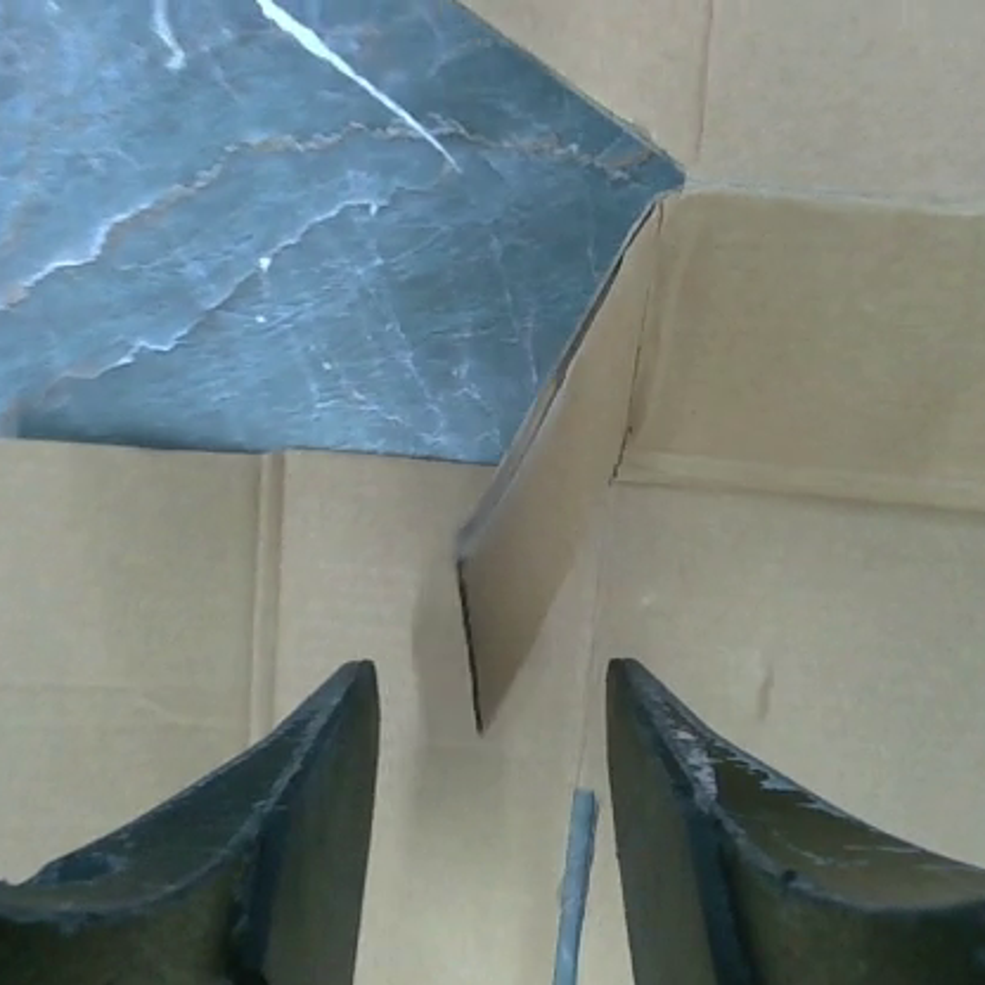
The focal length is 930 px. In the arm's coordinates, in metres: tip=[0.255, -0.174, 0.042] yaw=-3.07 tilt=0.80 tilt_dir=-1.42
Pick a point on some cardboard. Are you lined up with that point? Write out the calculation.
Cardboard: at (884, 472)
Spot straight below the gripper: (489, 663)
Error right in the image ~ 0.069 m
Error up in the image ~ 0.034 m
Image right, in the arm's axes = (cos(yaw), sin(yaw)) = (cos(-3.07), sin(-3.07)) = (-0.997, -0.072)
Image up, in the arm's axes = (-sin(yaw), cos(yaw)) = (0.072, -0.997)
Move = error right * image right + error up * image up = 0.069 * (-0.997, -0.072) + 0.034 * (0.072, -0.997) = (-0.066, -0.039) m
New position = tip + move = (0.255, -0.174) + (-0.066, -0.039) = (0.189, -0.213) m
Length of the move = sqrt((-0.066)**2 + (-0.039)**2) = 0.077 m
Lined up (within 0.02 m)? 0.077 >= 0.02, so no
